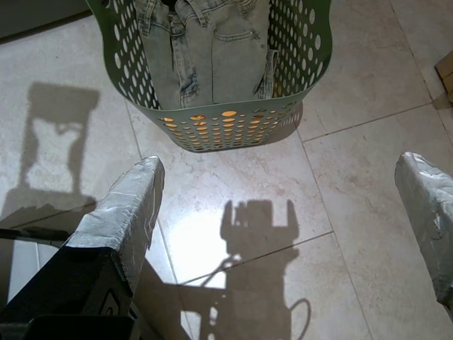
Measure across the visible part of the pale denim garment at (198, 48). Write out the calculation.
Physical size ≈ 22.0 cm
Edge pixels: (146, 55), (266, 41)
Size in pixels = √((266 − 146)² + (55 − 41)²) = 121 px
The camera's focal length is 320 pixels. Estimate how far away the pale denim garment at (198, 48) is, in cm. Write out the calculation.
Distance = focal length × physical size / size in pixels = 320 × 22.0 / 121 = 58.2 cm
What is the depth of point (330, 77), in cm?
74.2
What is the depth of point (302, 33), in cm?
49.0
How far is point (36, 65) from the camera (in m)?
0.689
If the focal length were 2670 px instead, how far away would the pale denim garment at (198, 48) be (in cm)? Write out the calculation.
Distance = focal length × physical size / size in pixels = 2670 × 22.0 / 121 = 485.5 cm
